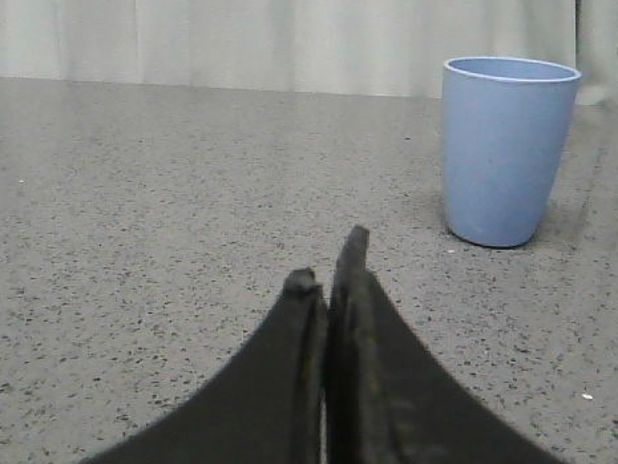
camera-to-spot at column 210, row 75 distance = 0.777 m.
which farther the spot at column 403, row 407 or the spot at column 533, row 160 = The spot at column 533, row 160.
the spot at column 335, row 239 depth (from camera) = 0.400 m.
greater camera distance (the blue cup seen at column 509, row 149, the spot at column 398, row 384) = The blue cup seen at column 509, row 149.
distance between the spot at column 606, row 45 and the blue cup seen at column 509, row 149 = 0.490 m.
